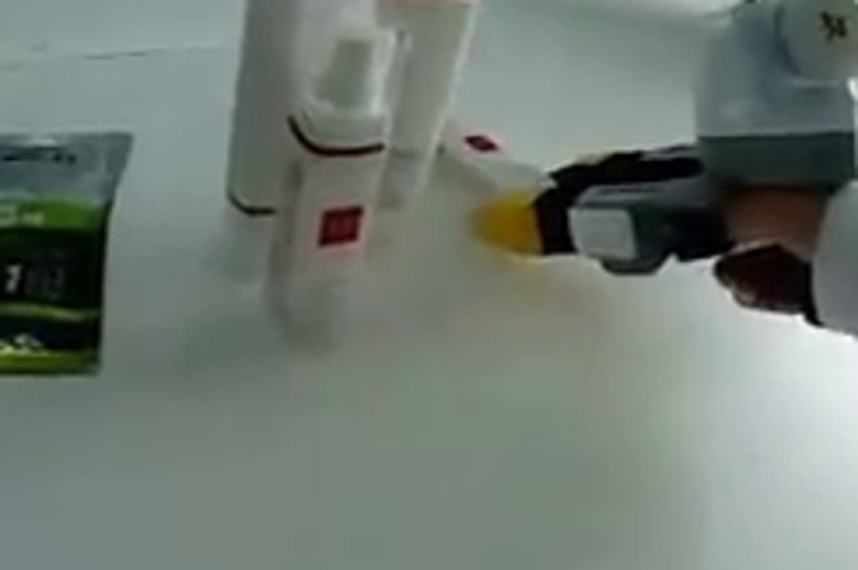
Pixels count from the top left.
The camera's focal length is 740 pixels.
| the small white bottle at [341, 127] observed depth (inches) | 8.5 |
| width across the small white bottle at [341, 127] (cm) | 3.0 |
